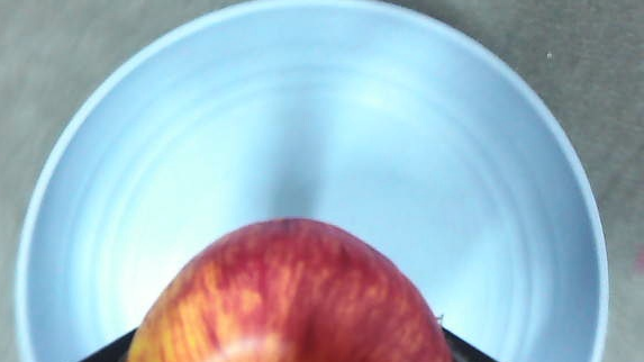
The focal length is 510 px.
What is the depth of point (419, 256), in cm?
19.7
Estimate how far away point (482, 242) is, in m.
0.197
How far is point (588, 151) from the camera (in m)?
0.198
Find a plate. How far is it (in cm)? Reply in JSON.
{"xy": [318, 119], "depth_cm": 19.3}
